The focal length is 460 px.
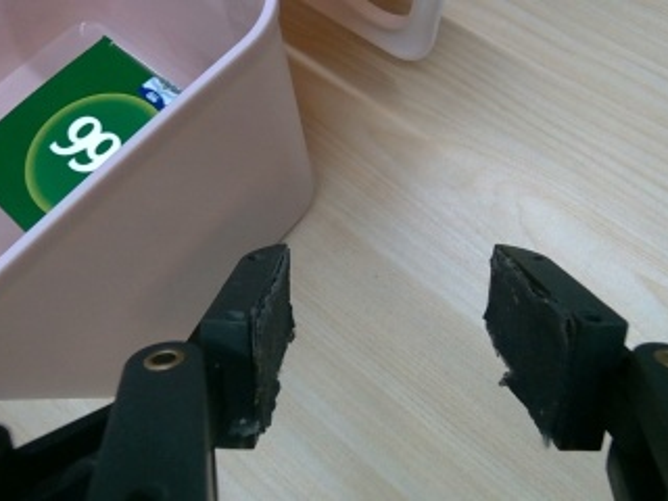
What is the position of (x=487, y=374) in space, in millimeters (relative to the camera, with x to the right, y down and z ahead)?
(71, 58, 207)

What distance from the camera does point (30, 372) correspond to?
0.138 metres

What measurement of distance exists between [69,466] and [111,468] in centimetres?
2.0

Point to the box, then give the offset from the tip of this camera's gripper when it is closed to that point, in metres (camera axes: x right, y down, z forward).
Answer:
(149,209), offset (-0.066, -0.018, 0.019)

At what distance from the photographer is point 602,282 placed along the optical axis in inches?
8.49

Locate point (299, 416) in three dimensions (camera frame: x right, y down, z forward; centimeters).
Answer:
(-1.6, 7.6, 20.9)

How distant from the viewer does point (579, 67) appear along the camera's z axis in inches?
10.03

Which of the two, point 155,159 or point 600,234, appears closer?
point 155,159

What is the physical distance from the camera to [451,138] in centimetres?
24.7

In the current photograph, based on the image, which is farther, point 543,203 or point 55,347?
point 543,203

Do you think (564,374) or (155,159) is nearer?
(564,374)

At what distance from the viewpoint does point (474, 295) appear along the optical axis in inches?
8.63

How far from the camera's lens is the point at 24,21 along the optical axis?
273 millimetres

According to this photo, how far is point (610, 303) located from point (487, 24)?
0.581 ft

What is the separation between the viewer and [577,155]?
0.238 meters

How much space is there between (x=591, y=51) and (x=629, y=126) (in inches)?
2.07

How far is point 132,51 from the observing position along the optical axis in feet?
0.933

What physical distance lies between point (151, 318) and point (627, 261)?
0.220 metres
